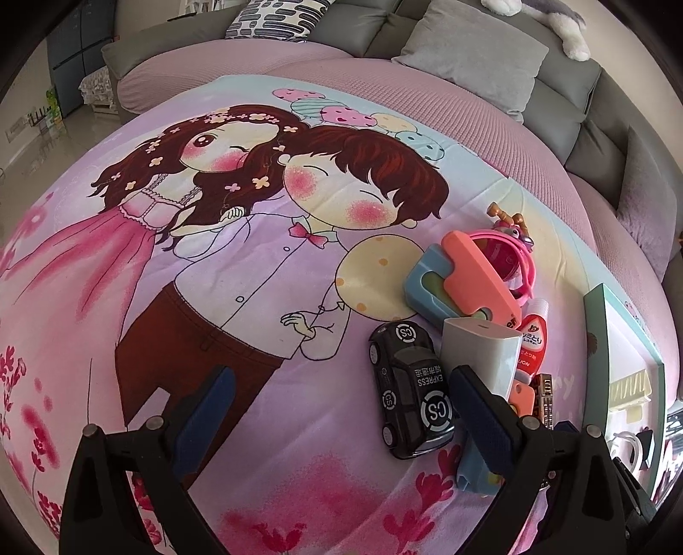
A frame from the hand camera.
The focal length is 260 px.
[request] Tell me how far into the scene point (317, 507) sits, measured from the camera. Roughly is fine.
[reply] about 9 cm
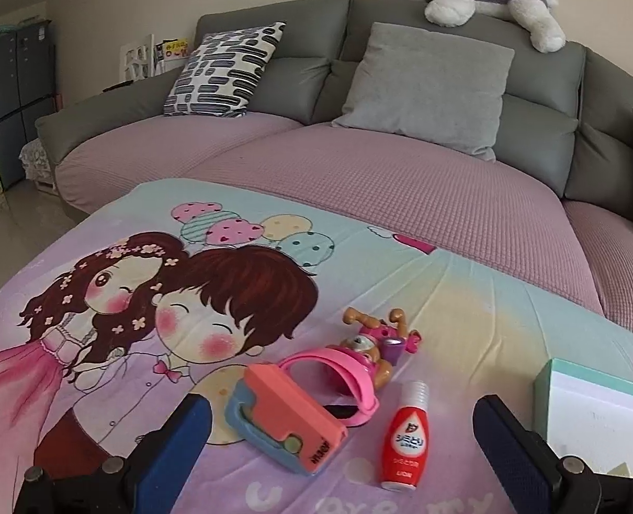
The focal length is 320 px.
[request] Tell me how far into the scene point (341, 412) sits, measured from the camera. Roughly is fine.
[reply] about 17 cm
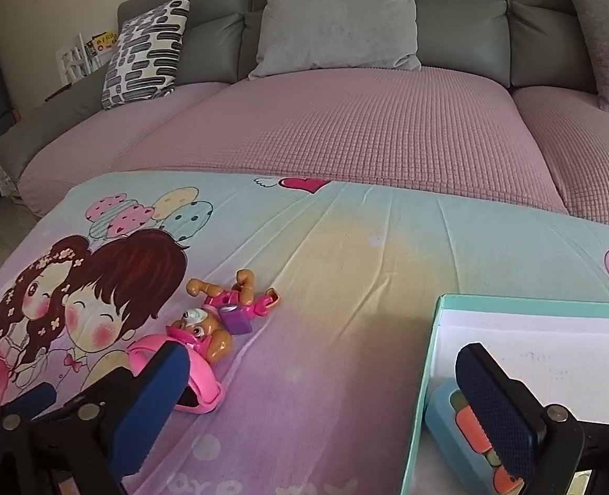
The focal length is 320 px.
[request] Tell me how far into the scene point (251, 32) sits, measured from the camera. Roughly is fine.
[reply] about 82 cm
